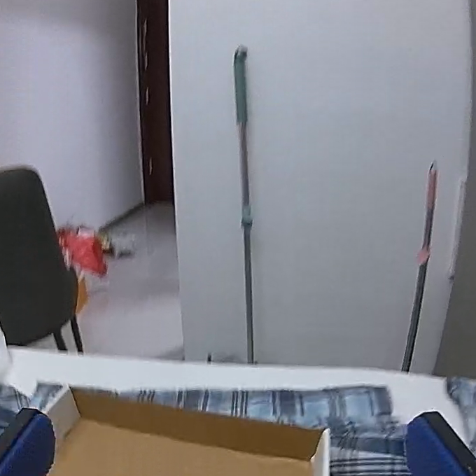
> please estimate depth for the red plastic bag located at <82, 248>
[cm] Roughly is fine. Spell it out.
two hundred thirty-eight centimetres
